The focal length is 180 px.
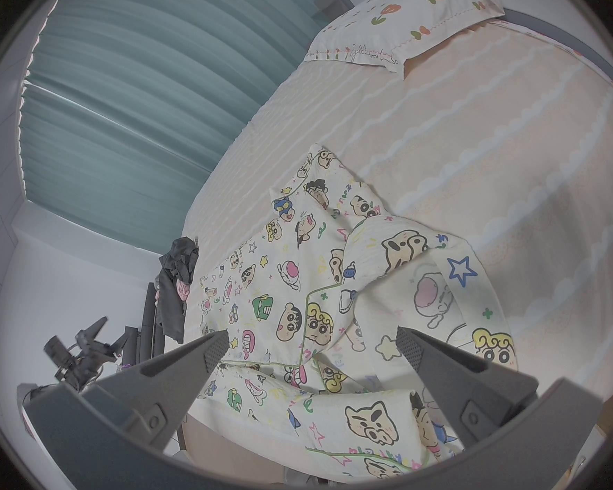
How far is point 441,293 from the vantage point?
0.13 metres

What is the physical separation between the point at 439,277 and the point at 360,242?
81 millimetres

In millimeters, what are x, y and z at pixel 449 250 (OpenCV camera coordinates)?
(128, 5, 134)

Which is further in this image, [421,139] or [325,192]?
[325,192]

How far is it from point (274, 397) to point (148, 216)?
2.38 m

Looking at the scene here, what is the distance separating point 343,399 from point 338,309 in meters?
0.09

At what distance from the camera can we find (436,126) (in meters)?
0.17

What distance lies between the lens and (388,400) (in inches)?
3.77

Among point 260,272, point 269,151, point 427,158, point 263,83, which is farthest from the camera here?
point 263,83

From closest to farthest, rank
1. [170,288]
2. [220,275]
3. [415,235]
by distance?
[415,235] → [220,275] → [170,288]

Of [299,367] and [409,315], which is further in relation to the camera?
[299,367]

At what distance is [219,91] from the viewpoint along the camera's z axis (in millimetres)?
993

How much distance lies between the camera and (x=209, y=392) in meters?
0.31

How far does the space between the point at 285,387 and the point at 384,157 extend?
12.65 inches

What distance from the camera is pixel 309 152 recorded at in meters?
0.32

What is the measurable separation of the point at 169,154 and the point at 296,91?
4.509ft

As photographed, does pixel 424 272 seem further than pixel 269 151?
No

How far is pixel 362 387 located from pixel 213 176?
1325 mm

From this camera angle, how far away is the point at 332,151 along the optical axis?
295 millimetres

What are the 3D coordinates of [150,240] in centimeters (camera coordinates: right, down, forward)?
(-207.3, -6.1, 193.5)

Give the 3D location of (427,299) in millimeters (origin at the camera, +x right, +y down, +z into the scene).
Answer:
(108, 49, 138)

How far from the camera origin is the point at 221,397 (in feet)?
0.91

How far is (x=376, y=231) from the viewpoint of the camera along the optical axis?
169 mm
